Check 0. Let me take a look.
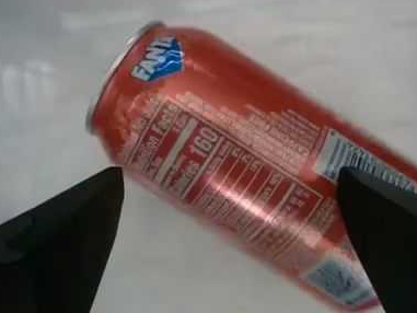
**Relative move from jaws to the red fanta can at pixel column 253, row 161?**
0.7 cm right, 0.6 cm up and 0.1 cm forward to reach the red fanta can at pixel column 253, row 161.

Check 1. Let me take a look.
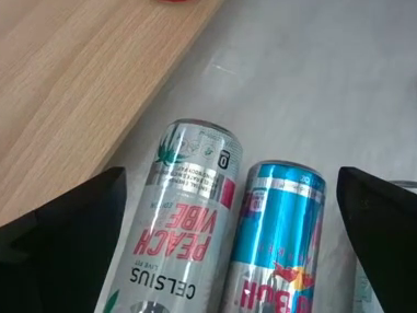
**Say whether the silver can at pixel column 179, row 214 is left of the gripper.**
Yep

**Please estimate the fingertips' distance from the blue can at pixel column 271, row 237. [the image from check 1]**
That's about 11.2 cm.

